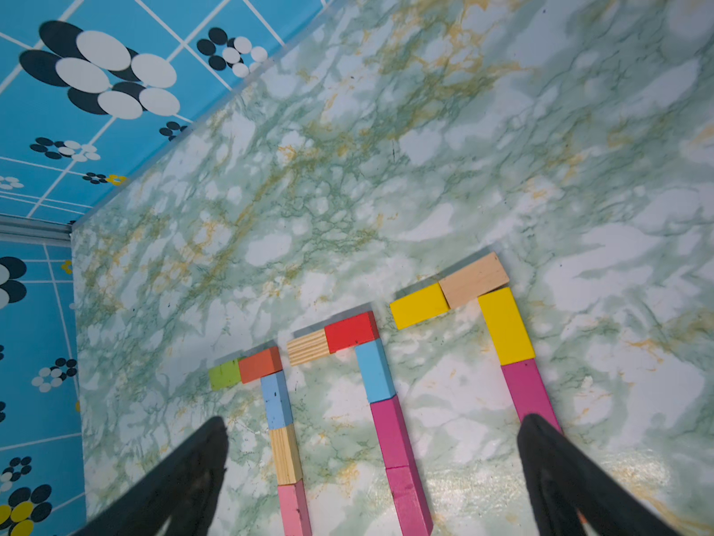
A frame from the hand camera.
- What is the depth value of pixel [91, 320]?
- Maybe 60.8 cm.
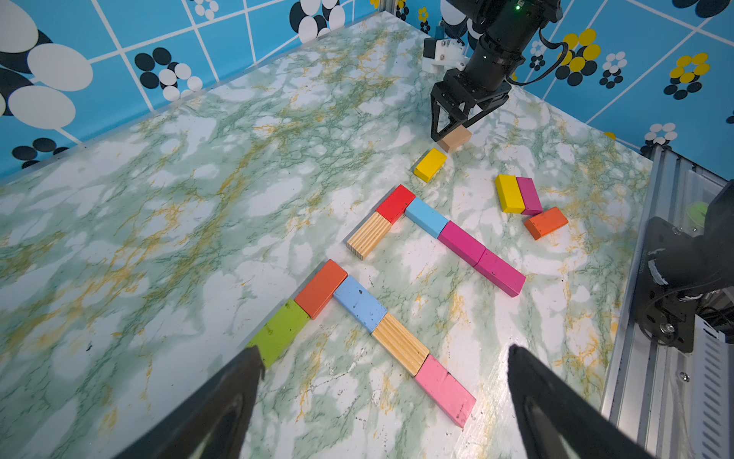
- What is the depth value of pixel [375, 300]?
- Maybe 29.9 cm.
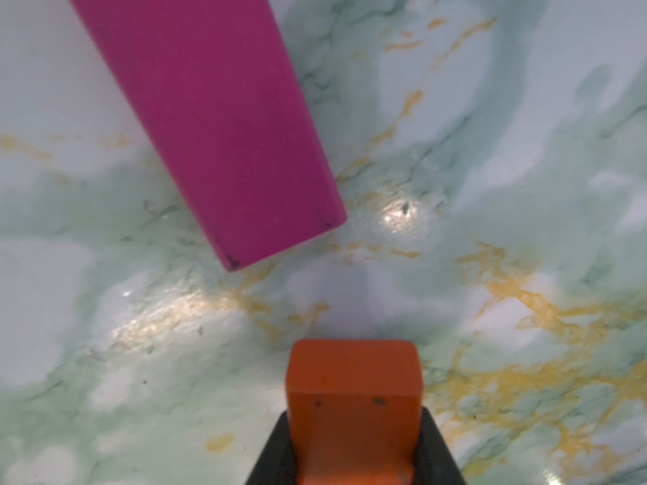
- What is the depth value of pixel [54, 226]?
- Maybe 8.2 cm.
